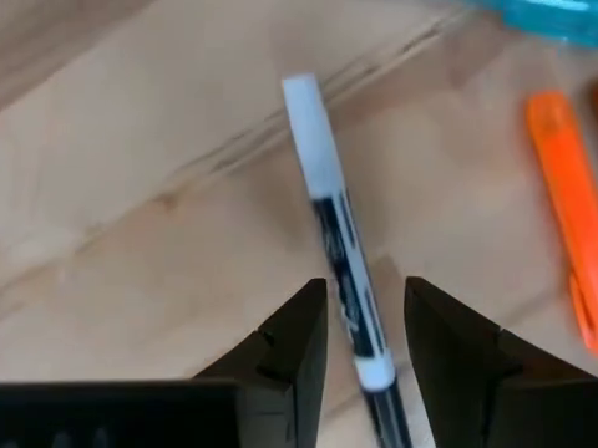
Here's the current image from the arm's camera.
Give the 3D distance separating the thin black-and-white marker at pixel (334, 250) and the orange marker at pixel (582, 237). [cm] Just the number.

6.8

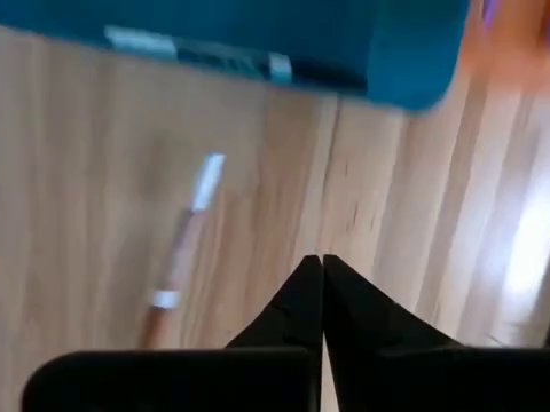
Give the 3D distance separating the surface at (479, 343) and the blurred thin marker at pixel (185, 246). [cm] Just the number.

24.1

